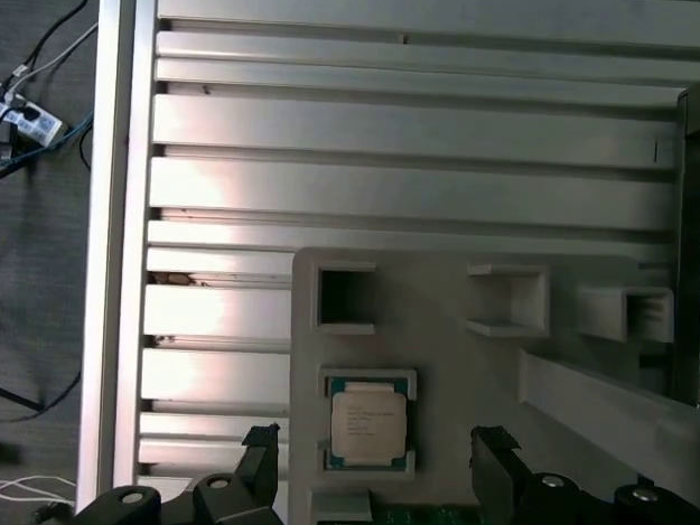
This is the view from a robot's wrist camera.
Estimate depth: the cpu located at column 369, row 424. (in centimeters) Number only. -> 25.4
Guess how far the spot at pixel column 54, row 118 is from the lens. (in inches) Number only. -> 42.0
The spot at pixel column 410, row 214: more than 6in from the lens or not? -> yes
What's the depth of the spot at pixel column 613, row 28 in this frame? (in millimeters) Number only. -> 284
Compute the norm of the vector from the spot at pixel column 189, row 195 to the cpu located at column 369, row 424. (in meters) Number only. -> 0.176
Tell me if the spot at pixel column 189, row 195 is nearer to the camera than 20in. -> yes
